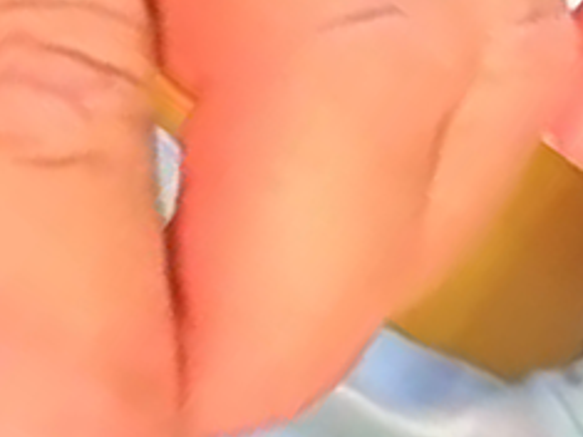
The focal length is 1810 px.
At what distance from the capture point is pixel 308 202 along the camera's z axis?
0.128 metres

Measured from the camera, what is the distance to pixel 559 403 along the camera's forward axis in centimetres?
25.8

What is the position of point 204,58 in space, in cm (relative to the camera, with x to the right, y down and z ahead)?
(-0.6, -1.1, 13.0)

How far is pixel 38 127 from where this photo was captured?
12.8 cm

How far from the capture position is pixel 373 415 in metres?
0.270

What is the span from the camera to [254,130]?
12.8 cm

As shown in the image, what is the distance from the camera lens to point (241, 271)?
13.3 centimetres

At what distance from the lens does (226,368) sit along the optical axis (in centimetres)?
13.7

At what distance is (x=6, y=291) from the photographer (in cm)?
12.9

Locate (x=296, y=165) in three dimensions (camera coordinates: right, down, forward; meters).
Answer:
(0.000, -0.004, 0.127)

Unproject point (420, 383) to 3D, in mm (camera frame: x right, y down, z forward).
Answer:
(19, 24, 266)

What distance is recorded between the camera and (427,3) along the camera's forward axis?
0.134 metres
